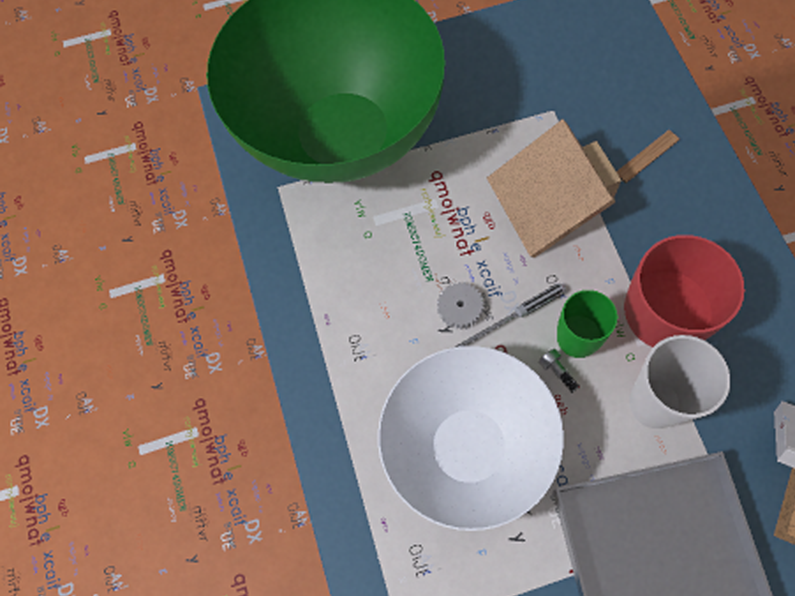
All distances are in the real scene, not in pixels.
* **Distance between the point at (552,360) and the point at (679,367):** 0.124 metres
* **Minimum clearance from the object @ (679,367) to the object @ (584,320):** 0.043 metres
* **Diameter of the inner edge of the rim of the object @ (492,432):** 0.168 metres
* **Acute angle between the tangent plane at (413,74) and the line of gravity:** 38 deg
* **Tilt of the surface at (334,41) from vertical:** 39 deg
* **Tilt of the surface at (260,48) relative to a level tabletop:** 63 deg
